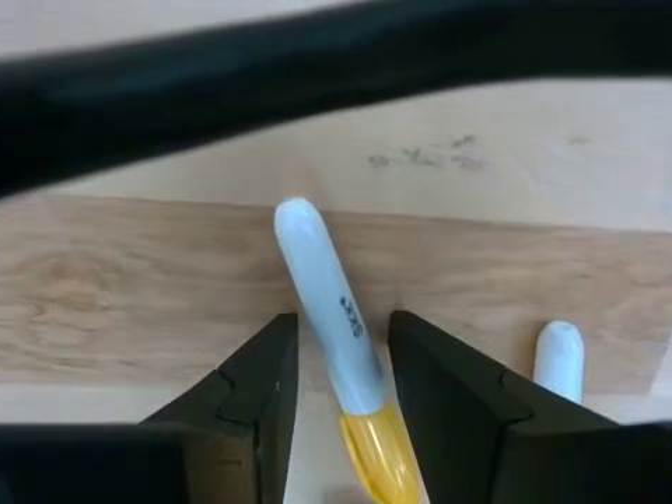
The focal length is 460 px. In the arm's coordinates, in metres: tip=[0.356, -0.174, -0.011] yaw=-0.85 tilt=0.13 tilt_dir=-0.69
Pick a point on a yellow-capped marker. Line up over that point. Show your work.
Yellow-capped marker: pixel (375, 434)
Where the gripper would land: (350, 335)
Error right in the image ≈ 0.004 m
Error up in the image ≈ -0.022 m
Image right, in the arm's axes = (cos(yaw), sin(yaw)) = (cos(-0.85), sin(-0.85)) = (0.660, -0.751)
Image up, in the arm's axes = (-sin(yaw), cos(yaw)) = (0.751, 0.660)
Move = error right · image right + error up · image up = 0.004 · (0.660, -0.751) + (-0.022) · (0.751, 0.660) = (-0.014, -0.018) m
Target = tip + move = (0.356, -0.174) + (-0.014, -0.018) = (0.342, -0.192) m
Distance to move = √((-0.014)² + (-0.018)²) = 0.023 m
Already lined up (within 0.02 m)? 0.023 ≥ 0.02, so no
